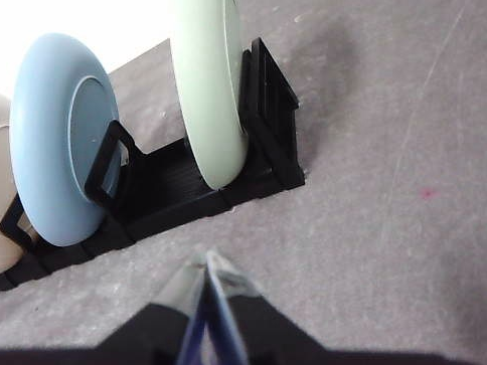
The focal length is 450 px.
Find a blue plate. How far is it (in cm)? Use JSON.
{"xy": [63, 105], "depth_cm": 36.7}
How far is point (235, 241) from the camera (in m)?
0.363
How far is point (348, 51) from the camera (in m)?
0.450
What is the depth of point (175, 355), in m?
0.077
